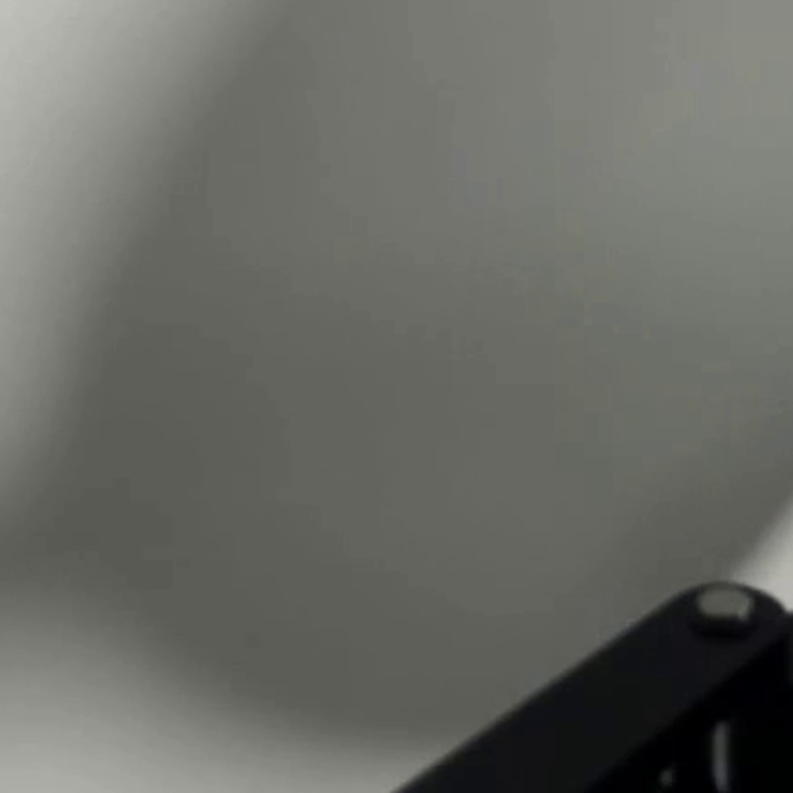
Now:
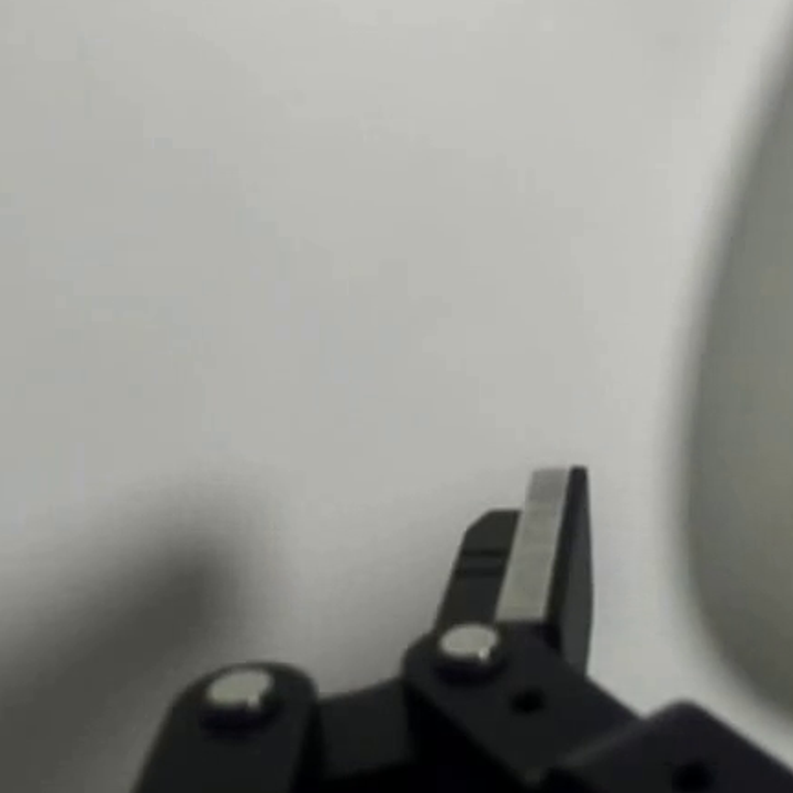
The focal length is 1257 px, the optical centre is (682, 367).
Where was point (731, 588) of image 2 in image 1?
[792, 339]
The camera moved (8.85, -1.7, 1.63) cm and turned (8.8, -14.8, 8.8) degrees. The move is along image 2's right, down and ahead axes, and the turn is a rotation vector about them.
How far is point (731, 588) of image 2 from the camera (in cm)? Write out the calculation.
Same point in image 1: (792, 339)
Lens distortion: small
Without the rotation = (792, 339) rotated by (-8.8, 14.8, -8.8) degrees = (1145, 493)
Shift in x = 1145 − 731 = 414 px
Pixels from centre = 1145 − 682 = 463 px
Depth = (focal length × move right − pixels from centre × move ahead) / shift = (1257 × 8.85 − 463 × 1.63) / 414 = (11124.45 − 754.69) / 414 = 10369.76 / 414 = 25.0 cm
